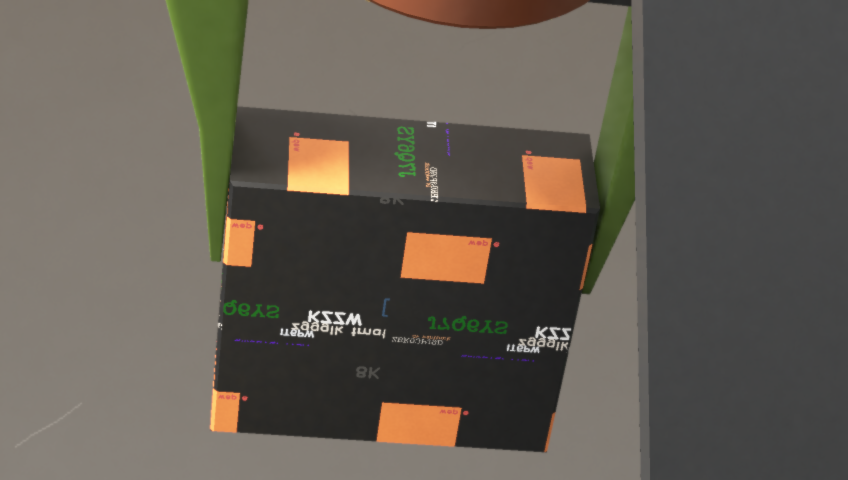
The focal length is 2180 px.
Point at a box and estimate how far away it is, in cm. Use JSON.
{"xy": [400, 279], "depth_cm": 47.9}
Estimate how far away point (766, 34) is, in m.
0.30
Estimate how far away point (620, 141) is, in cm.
46.1
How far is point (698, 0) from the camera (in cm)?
29.9
